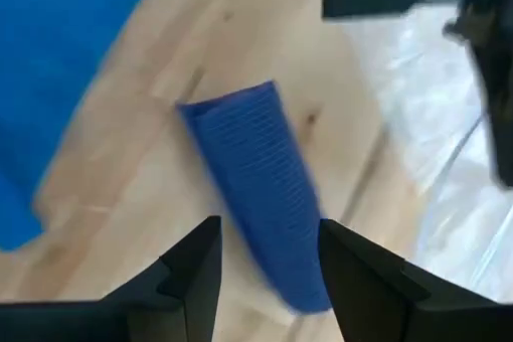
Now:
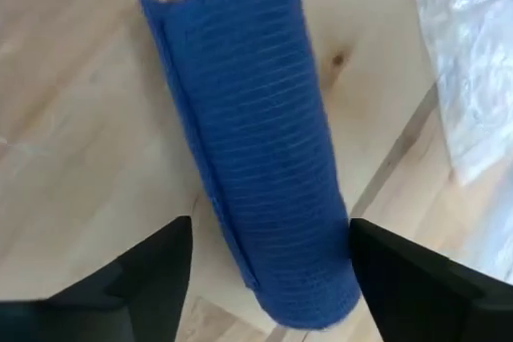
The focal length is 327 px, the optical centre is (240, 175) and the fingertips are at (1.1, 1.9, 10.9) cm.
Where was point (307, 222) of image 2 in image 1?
[302, 239]
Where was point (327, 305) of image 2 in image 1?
[319, 290]
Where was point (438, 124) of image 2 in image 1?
[392, 151]
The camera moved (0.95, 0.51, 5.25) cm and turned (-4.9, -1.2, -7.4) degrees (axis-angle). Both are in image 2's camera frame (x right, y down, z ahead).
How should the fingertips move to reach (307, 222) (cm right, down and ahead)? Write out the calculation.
In image 1: (302, 239)
Lens distortion: small
With the camera's turn undone = (302, 239) rotated by (4.9, 1.2, 7.4) degrees = (301, 218)
Disparity in x = 301 - 307 = -6 px, too small to triangulate
Depth ≈ 9.8 cm
Right of the camera = (x - centre x) · depth / focal length = (307 - 240) · 9.8 / 327 = 2.0 cm
Down from the camera = (y - centre y) · depth / focal length = (222 - 175) · 9.8 / 327 = 1.4 cm
Offset = (right, down, depth) - fingertips = (2.0, 1.4, 9.8) - (1.1, 1.9, 10.9) = (0.9, -0.5, -1.1) cm
Would the fingertips close on that exact spot? yes
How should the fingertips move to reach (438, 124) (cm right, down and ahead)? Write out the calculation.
In image 1: (392, 151)
Lens distortion: small
With the camera's turn undone = (392, 151) rotated by (4.9, 1.2, 7.4) degrees = (405, 143)
Disparity in x = 405 - 438 = -33 px
Pixels from centre = 405 - 240 = 165 px
Depth = (focal length · move right - pixels from centre · move ahead) / disparity = (327 · 0.95 - 165 · 5.25) / (-33) = (310.65 - 866.25) / (-33) = -555.6 / (-33) = 16.8 cm
Right of the camera ≈ 10.3 cm
Down from the camera ≈ -2.7 cm
Offset = (right, down, depth) - fingertips = (10.3, -2.7, 16.8) - (1.1, 1.9, 10.9) = (9.2, -4.6, 5.9) cm
Would the fingertips close on that exact spot? no
